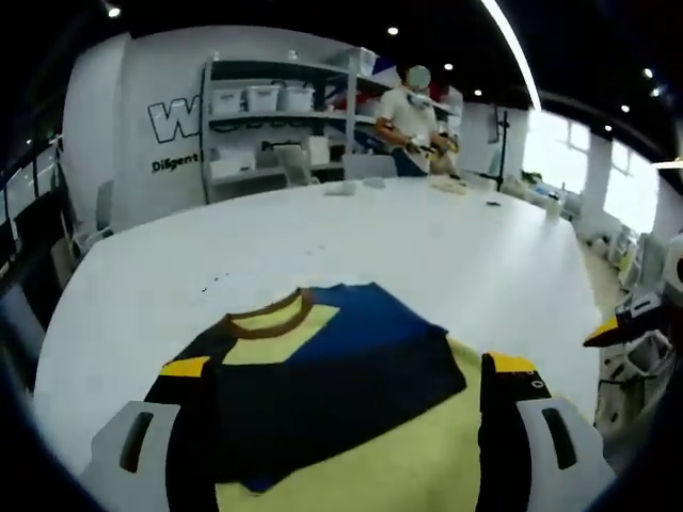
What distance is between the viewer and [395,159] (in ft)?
4.617

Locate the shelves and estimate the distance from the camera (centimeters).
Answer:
(272,123), 221.8 centimeters

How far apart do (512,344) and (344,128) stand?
3.158 meters

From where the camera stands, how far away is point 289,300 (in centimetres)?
32.2

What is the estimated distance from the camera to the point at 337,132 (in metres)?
2.762

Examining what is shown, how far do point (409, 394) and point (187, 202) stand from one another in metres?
2.551

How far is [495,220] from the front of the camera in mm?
746

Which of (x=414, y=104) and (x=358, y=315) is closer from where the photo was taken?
(x=358, y=315)

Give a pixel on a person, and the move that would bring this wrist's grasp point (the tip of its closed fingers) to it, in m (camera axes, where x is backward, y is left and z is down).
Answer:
(411, 123), offset (-1.238, -0.462, -0.987)

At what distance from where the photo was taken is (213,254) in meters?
0.434

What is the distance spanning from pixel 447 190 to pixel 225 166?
1703mm

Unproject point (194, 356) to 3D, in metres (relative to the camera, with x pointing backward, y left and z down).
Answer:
(-0.210, 0.184, 0.123)

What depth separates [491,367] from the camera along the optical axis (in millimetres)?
74

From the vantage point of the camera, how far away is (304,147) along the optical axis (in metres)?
2.206

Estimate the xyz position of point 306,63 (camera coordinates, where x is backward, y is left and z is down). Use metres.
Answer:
(-1.574, 0.382, -1.851)

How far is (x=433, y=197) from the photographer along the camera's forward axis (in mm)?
954

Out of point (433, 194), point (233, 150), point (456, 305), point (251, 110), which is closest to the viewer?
point (456, 305)

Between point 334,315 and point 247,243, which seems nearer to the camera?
point 334,315

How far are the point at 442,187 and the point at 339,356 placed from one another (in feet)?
3.913
